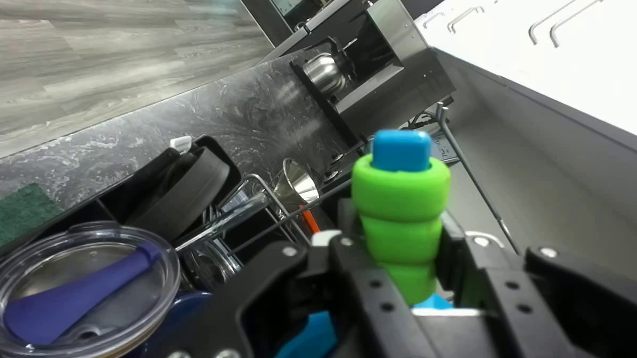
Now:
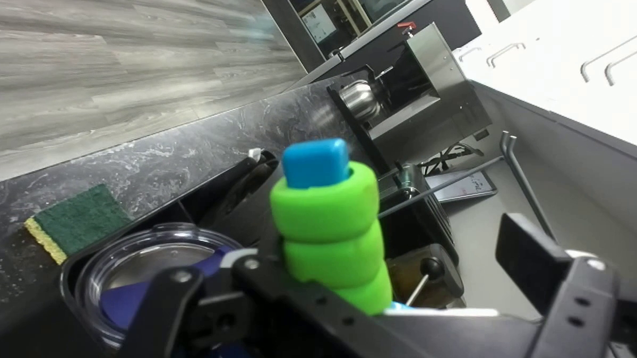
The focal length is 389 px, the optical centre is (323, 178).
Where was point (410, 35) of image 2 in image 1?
[370, 4]
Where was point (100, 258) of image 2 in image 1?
[7, 266]
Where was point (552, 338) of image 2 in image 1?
on the gripper
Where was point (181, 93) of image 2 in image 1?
[142, 76]
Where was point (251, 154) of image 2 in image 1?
[172, 144]
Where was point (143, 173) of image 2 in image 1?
[83, 167]
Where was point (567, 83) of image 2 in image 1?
[518, 46]
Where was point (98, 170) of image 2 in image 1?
[31, 168]
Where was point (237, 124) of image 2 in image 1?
[189, 108]
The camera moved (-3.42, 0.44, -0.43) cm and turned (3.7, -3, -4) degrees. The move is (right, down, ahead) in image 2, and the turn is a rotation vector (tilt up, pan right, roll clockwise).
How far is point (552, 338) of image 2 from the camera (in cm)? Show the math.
Same point in image 1: it moves with the camera, so can't triangulate
Depth ≈ 7.7 cm
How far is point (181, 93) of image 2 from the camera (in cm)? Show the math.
Same point in image 1: (142, 76)
Lens distortion: small
Without the rotation = (142, 76) rotated by (-3.7, 3, 4) degrees = (175, 93)
Parallax in x = 175 − 181 = -6 px, too small to triangulate
Depth ≈ 243.4 cm
